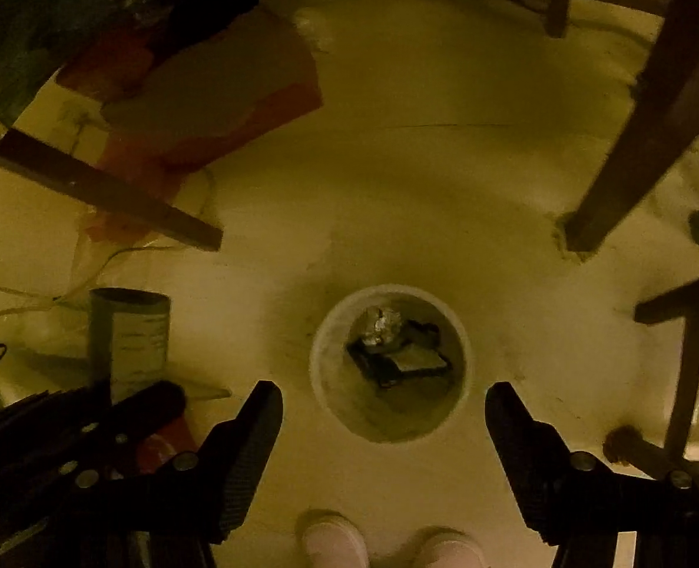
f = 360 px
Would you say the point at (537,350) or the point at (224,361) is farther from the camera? The point at (224,361).
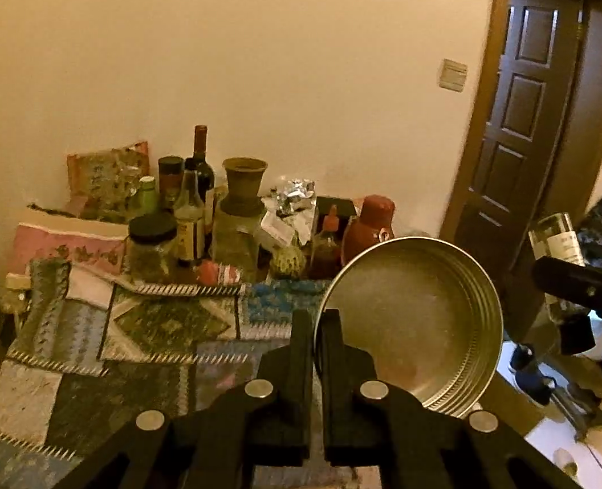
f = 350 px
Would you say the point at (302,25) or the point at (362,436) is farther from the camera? The point at (302,25).
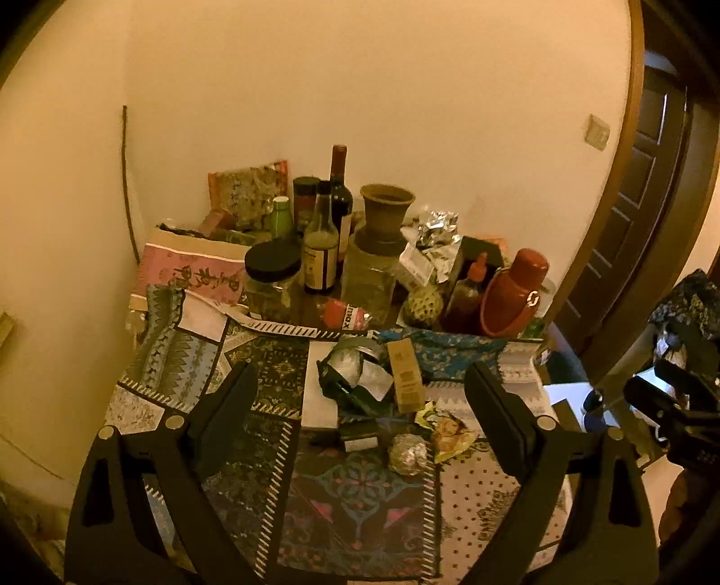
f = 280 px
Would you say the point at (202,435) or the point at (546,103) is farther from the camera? The point at (546,103).
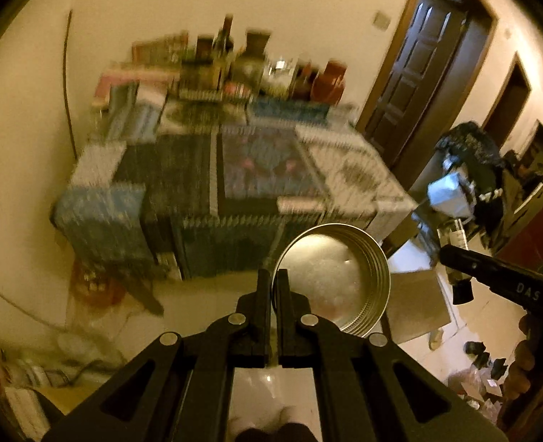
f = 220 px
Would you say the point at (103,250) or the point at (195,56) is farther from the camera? The point at (195,56).
